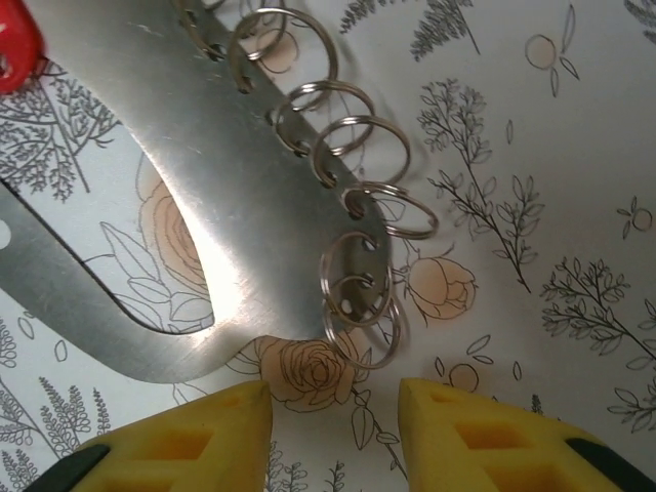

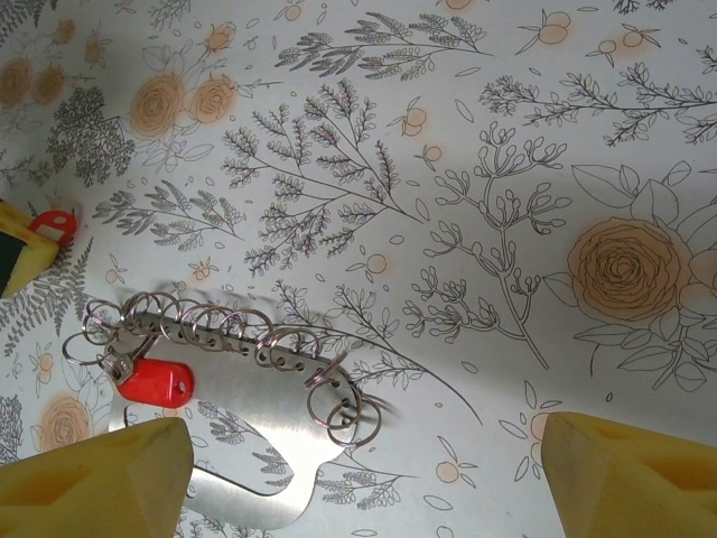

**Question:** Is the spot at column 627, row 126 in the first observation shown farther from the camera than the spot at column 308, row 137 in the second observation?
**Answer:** Nope

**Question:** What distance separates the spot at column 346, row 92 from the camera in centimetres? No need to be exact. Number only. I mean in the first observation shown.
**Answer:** 10

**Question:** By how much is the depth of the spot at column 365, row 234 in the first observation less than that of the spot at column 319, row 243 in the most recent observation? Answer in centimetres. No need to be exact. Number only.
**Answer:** 10

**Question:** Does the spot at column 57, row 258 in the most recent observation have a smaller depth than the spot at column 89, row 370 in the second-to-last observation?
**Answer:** Nope

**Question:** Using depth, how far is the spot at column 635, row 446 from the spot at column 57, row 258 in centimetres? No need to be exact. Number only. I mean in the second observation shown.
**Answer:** 31

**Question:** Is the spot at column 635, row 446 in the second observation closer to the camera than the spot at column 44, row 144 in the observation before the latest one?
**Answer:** Yep

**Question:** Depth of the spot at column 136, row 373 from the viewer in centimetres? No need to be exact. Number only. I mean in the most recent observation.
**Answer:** 22

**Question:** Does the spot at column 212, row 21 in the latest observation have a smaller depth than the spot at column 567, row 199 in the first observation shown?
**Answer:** Nope

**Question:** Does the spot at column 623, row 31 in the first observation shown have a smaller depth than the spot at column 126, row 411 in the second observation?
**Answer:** Yep

